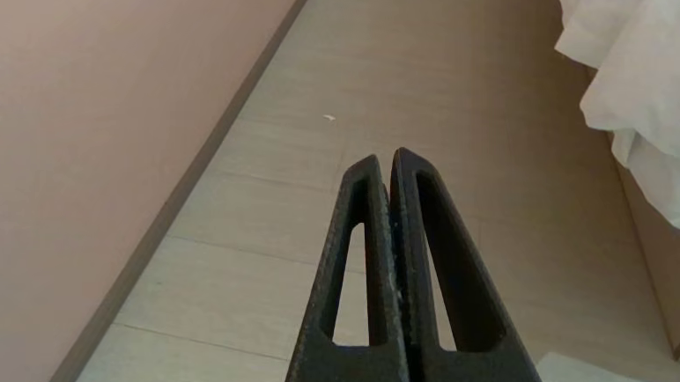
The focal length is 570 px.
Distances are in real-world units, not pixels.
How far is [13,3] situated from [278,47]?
3.559ft

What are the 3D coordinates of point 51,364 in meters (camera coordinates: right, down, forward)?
(-0.387, 0.233, 0.765)

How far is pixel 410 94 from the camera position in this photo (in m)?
1.500

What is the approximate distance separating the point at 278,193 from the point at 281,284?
0.240m

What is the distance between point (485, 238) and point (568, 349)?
259 millimetres

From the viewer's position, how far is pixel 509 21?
1897 mm

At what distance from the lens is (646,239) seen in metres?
1.085

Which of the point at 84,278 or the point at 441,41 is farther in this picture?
the point at 441,41

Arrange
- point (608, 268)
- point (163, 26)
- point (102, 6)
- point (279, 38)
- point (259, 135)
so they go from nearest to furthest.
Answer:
point (102, 6) < point (163, 26) < point (608, 268) < point (259, 135) < point (279, 38)

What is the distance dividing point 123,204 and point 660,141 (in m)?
0.733

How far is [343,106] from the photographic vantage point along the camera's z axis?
1430 millimetres

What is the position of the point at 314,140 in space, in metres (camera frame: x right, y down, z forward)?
(-0.058, -0.114, 1.308)

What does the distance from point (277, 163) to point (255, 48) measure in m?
0.358

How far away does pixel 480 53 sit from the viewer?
5.600 feet

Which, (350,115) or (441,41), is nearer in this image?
(350,115)

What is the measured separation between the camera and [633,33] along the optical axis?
0.626 m

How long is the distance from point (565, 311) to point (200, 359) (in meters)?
0.604

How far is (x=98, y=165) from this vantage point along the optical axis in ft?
2.622

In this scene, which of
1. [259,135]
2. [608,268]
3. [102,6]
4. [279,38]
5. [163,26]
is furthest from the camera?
[279,38]

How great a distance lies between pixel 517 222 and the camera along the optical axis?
114.7 cm

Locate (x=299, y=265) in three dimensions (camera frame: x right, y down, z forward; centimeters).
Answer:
(-7.3, 13.1, 101.5)

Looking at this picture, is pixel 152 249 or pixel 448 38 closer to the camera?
pixel 152 249

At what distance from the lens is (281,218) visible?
3.623 ft
